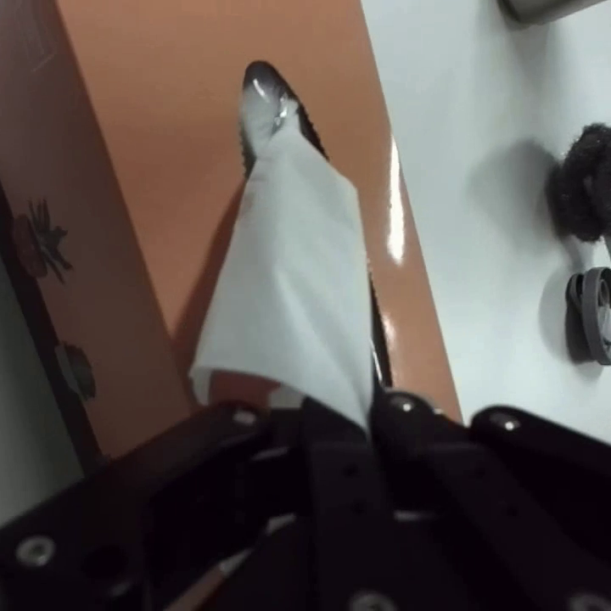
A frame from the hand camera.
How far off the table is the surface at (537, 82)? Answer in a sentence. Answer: Its height is 0.0 inches.
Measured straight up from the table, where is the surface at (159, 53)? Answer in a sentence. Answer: It's 4.9 inches up.
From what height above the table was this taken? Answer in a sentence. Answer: The camera is at 10.8 inches.
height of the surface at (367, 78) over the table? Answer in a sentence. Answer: Its height is 4.9 inches.
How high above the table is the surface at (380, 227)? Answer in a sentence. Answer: Its height is 4.9 inches.
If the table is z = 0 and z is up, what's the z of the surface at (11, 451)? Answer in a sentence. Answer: It's 0.0 inches up.
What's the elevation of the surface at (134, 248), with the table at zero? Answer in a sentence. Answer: Its height is 4.7 inches.
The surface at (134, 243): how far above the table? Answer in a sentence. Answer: It's 4.8 inches up.
